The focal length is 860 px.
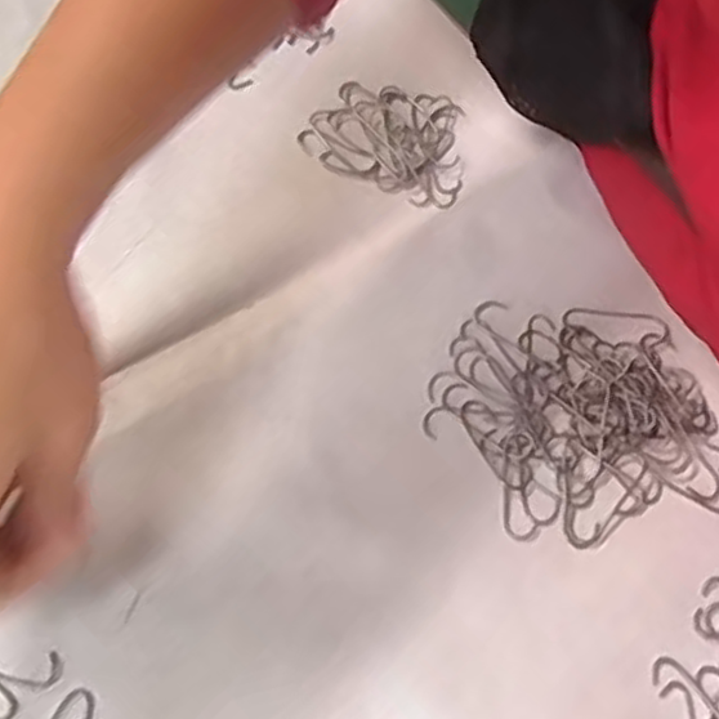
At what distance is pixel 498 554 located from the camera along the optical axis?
1.114ft

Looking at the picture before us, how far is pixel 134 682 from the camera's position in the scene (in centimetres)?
33.1

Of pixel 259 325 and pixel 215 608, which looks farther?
pixel 259 325

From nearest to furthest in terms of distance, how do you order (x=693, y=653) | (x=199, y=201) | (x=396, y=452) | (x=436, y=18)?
(x=693, y=653) → (x=396, y=452) → (x=199, y=201) → (x=436, y=18)

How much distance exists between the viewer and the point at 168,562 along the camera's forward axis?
345 millimetres

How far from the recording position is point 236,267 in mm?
398

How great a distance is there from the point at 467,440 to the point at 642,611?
0.090 metres

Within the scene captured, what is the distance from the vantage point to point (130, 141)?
27.2 cm

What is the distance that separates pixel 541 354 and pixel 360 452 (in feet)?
0.289

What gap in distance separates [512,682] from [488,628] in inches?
0.75

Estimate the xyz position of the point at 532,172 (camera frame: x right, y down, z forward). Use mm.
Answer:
(85, -91, 402)

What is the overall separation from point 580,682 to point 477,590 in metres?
0.046

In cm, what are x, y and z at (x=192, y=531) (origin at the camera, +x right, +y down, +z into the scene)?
(-6.1, 6.1, 34.9)

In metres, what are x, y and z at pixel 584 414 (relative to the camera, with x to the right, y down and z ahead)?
(0.094, 0.021, 0.357)

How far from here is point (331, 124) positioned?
0.433m

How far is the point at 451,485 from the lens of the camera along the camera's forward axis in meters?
0.351

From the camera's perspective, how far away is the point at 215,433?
0.362 meters

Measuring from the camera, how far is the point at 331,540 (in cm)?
34.4

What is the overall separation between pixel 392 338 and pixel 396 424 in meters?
0.038

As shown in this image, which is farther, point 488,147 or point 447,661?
point 488,147

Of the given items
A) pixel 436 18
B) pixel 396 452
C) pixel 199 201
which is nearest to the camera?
pixel 396 452

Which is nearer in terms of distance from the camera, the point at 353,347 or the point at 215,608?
the point at 215,608
